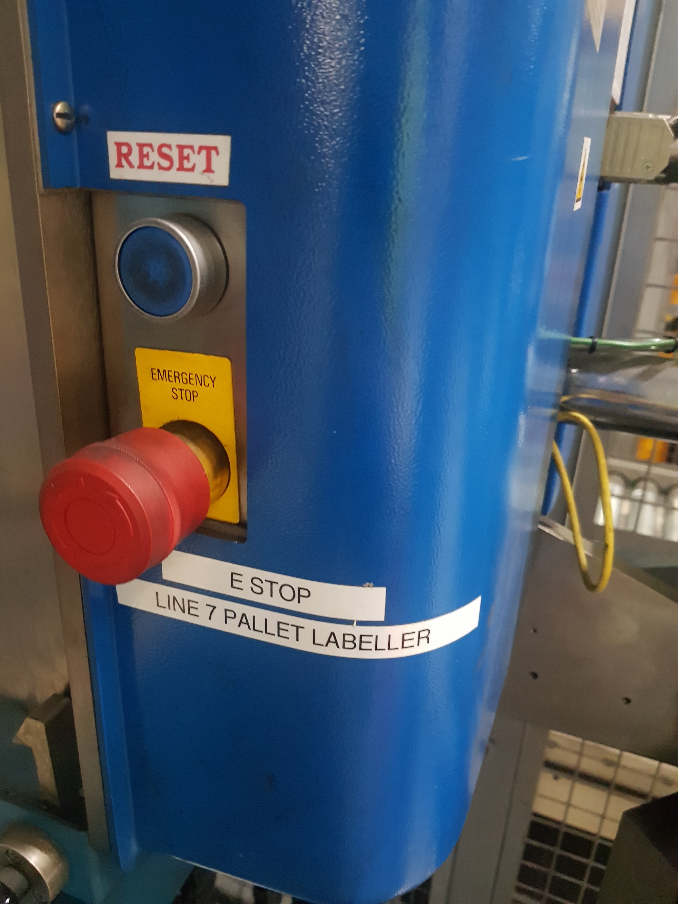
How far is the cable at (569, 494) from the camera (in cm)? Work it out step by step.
Edge pixels: (560, 411), (604, 589)
Real span: about 8.9 cm
Span in pixels = sqrt((604 - 560)^2 + (589 - 411)^2) = 183 px
Focal length: about 680 px
Distance = focal length * real span / span in pixels = 680 * 8.9 / 183 = 33.1 cm
